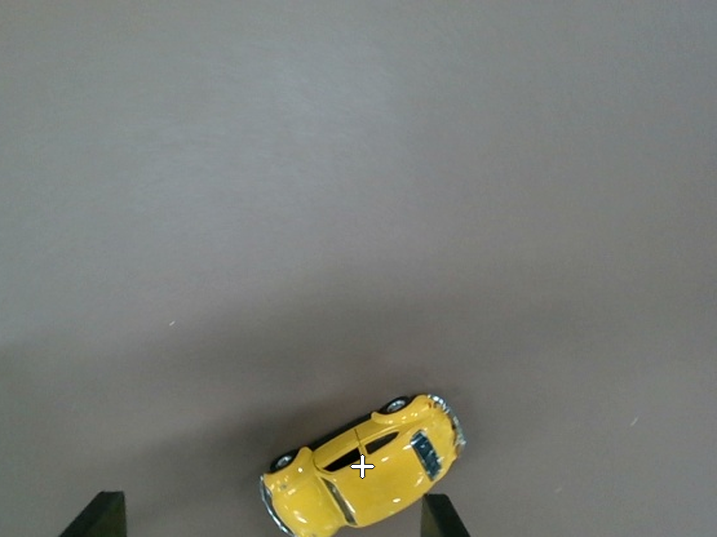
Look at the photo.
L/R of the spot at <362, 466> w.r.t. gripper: right
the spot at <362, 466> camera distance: 24.7 centimeters
